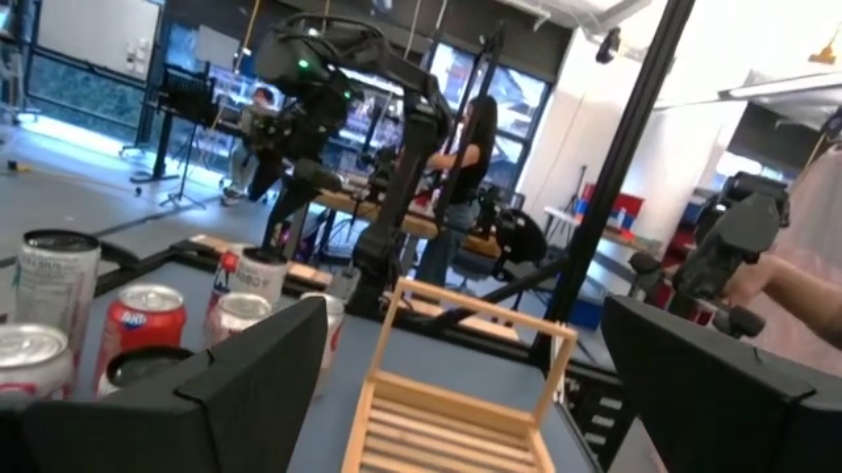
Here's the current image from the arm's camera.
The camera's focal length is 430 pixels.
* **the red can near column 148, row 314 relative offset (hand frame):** Left: 256 mm; down: 133 mm; forward: 230 mm
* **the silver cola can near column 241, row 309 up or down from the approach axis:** Down
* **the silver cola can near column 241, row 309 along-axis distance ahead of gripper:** 290 mm
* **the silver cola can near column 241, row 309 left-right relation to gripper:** Left
